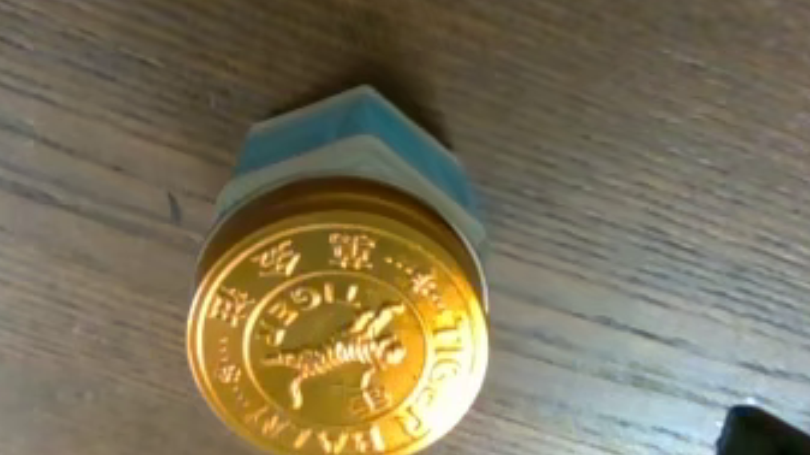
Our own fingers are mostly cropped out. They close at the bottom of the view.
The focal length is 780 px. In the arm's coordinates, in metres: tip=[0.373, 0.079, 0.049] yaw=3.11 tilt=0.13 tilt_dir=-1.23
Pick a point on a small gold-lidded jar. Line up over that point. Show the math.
Small gold-lidded jar: pixel (337, 355)
Where the gripper would land: (339, 411)
Error right in the picture ≈ 0.000 m
Error up in the picture ≈ 0.009 m
Picture right, in the arm's axes = (cos(yaw), sin(yaw)) = (cos(3.11), sin(3.11)) = (-1.000, 0.032)
Picture up, in the arm's axes = (-sin(yaw), cos(yaw)) = (-0.032, -1.000)
Move = error right * picture right + error up * picture up = 0.000 * (-1.000, 0.032) + 0.009 * (-0.032, -1.000) = (0.000, -0.009) m
New position = tip + move = (0.373, 0.079) + (0.000, -0.009) = (0.373, 0.070) m
Length of the move = sqrt(0.000^2 + (-0.009)^2) = 0.009 m
Already lined up (within 0.02 m)? 0.009 < 0.02, so yes
